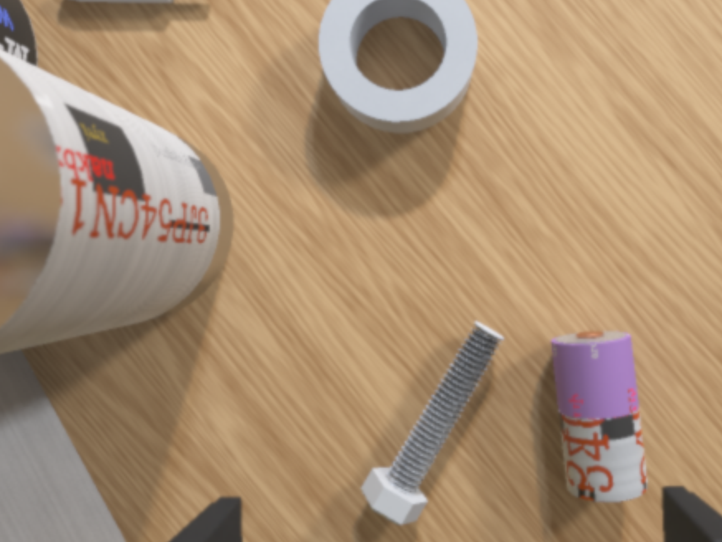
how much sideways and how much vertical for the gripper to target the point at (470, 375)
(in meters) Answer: right: 0.007 m, up: 0.022 m
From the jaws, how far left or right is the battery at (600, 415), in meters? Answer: right: 0.047 m
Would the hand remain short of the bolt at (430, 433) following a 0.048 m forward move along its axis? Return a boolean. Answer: true
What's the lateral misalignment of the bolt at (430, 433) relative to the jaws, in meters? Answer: left: 0.006 m
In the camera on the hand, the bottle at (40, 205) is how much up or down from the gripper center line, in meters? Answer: up: 0.072 m
